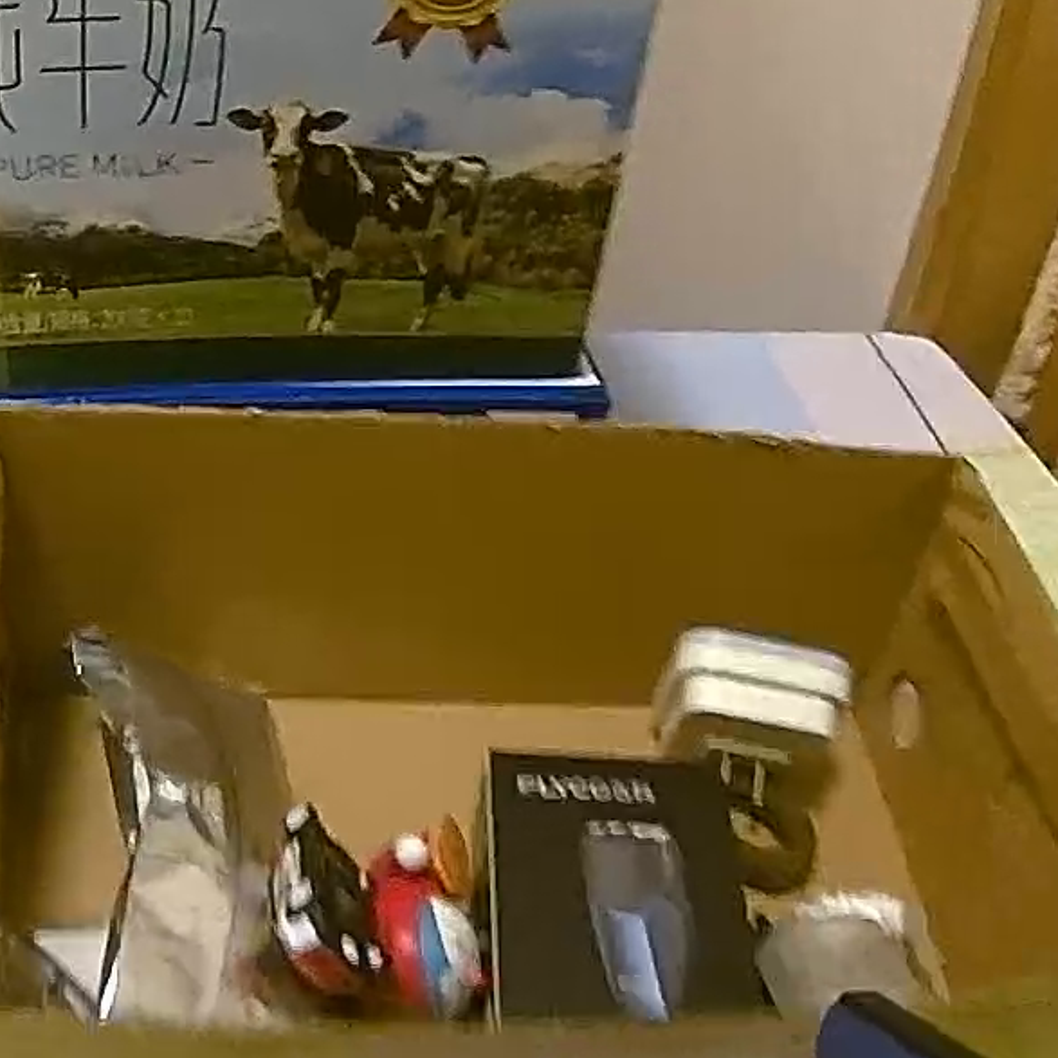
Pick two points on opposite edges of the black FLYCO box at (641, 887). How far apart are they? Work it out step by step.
True span ≈ 7.9 cm
Endpoints: (485, 887), (739, 887)
Span in the image = 739 - 485 = 254 px
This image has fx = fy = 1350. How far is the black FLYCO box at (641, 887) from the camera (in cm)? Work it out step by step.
Distance from the camera = focal length * true span / span in the image = 1350 * 7.9 / 254 = 42.0 cm
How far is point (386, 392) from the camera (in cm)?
49.3
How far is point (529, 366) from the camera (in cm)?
50.1
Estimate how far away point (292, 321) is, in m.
0.470
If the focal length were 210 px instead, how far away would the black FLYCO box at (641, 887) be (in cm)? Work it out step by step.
Distance from the camera = focal length * true span / span in the image = 210 * 7.9 / 254 = 6.5 cm
